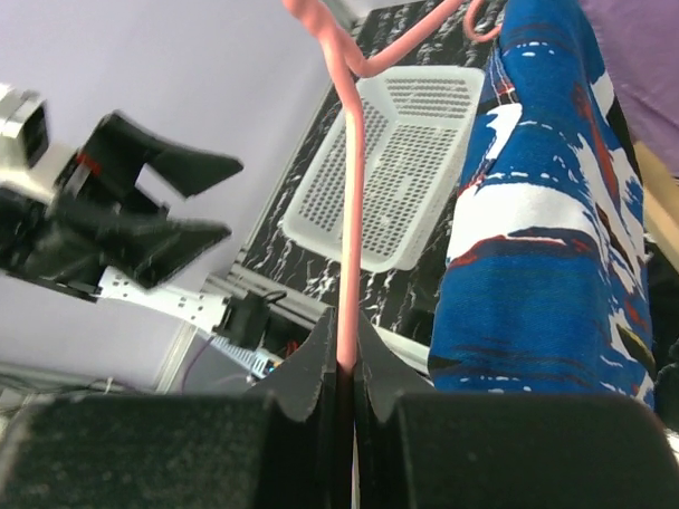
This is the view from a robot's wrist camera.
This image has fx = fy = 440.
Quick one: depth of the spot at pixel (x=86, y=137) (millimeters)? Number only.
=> 783
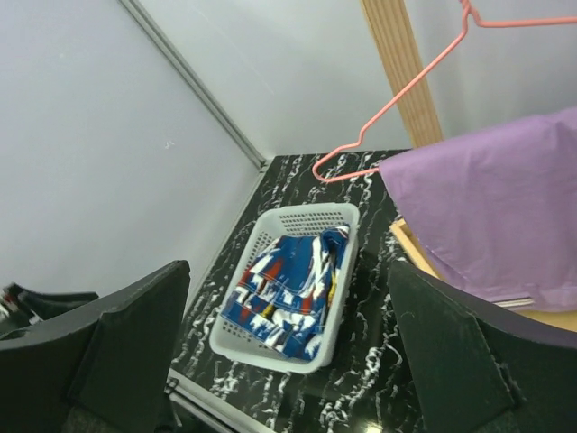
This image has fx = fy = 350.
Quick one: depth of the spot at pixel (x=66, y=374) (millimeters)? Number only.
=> 68
